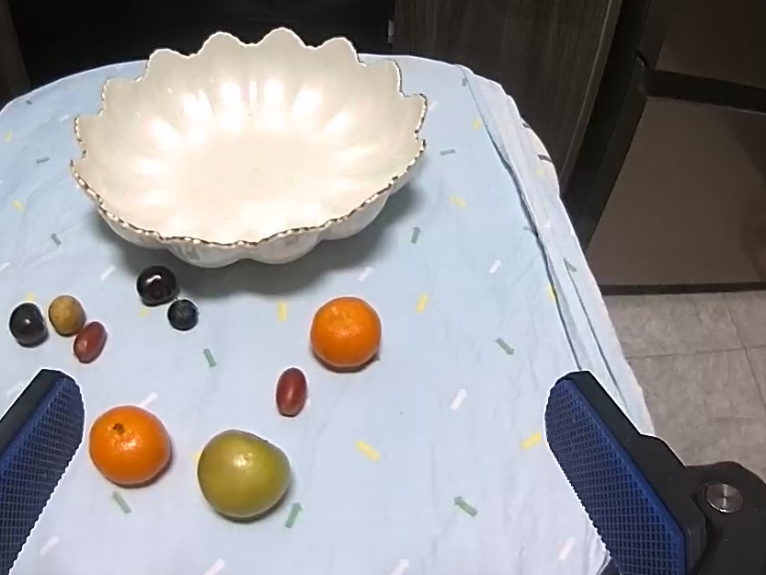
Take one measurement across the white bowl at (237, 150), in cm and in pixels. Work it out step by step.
Actual size ≈ 26.8 cm
Edge pixels: (79, 157), (419, 137)
Apparent size = sqrt((419 - 79)^2 + (157 - 137)^2) = 341 px
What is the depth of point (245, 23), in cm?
77.0
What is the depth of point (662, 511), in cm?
6.2
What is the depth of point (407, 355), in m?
0.349
